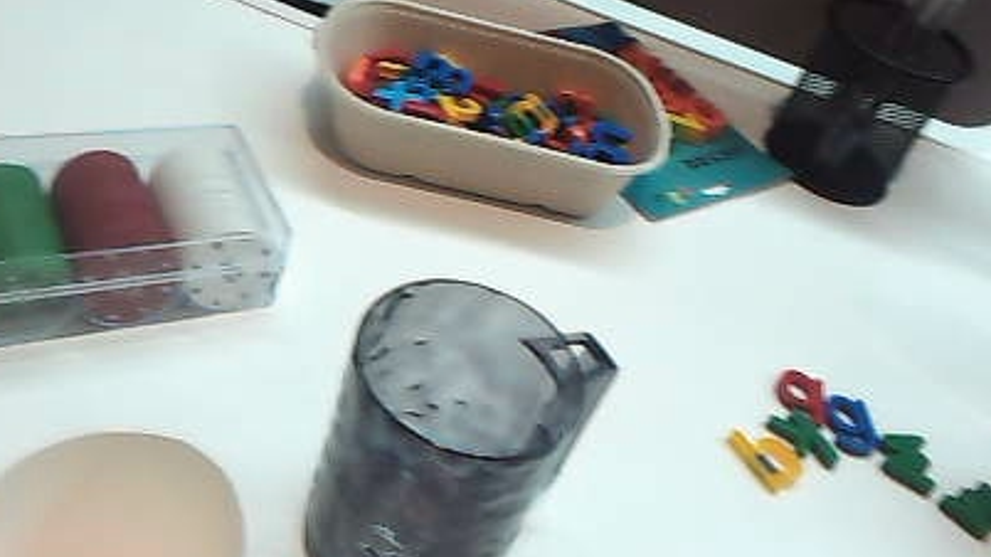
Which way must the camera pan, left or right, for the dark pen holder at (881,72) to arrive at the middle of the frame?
right
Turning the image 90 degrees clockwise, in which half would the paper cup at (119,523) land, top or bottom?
top
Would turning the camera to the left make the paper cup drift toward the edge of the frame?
no
